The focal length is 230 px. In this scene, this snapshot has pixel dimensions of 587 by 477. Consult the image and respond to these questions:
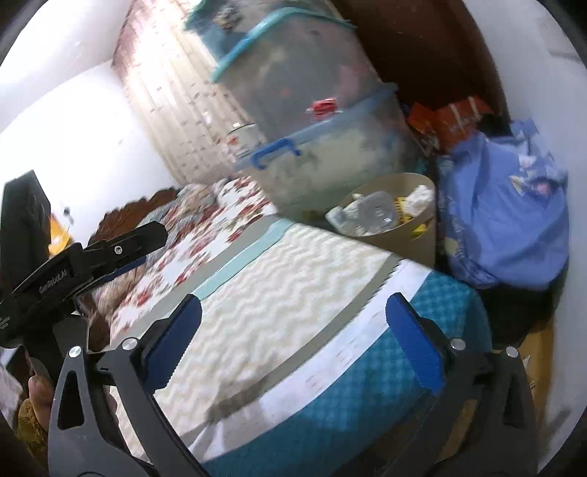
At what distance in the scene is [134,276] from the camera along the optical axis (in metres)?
1.27

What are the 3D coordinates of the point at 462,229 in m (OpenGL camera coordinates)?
(0.398, 0.016, -0.425)

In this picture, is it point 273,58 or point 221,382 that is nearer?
point 221,382

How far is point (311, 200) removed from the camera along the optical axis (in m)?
0.63

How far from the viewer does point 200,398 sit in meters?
0.21

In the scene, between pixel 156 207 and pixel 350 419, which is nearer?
pixel 350 419

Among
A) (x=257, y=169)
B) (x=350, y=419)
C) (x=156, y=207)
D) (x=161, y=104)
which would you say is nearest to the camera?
(x=350, y=419)

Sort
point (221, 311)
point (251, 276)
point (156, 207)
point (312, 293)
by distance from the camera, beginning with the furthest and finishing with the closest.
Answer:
point (156, 207), point (251, 276), point (221, 311), point (312, 293)

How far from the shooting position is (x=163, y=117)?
177.5 centimetres

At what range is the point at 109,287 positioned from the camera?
3.851ft

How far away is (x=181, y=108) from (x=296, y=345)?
80.96 inches

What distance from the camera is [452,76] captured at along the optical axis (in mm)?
730

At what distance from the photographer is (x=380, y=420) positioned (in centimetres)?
12.4

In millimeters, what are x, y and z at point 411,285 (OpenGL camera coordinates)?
(129, -54, -218)

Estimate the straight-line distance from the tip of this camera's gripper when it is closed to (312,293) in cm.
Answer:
17.5

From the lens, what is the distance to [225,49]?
539 mm

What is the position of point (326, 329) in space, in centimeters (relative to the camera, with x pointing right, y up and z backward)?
(3.7, -10.4, -23.4)

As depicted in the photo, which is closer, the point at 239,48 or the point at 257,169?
the point at 239,48

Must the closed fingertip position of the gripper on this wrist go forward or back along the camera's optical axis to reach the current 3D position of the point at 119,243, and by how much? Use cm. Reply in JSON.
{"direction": "back", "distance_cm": 2.3}

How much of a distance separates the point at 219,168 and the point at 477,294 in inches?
77.78

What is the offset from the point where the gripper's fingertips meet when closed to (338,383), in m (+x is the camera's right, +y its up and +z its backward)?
(0.040, -0.098, -0.042)

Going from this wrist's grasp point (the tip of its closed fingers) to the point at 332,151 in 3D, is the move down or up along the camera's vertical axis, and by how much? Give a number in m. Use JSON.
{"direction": "up", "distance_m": 0.229}

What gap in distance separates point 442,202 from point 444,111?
24.04 inches

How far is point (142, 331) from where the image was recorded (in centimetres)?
46.7

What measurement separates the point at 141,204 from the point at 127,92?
1488 millimetres

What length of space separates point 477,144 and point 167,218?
2.22 metres

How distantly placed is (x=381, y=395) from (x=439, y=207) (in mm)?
557
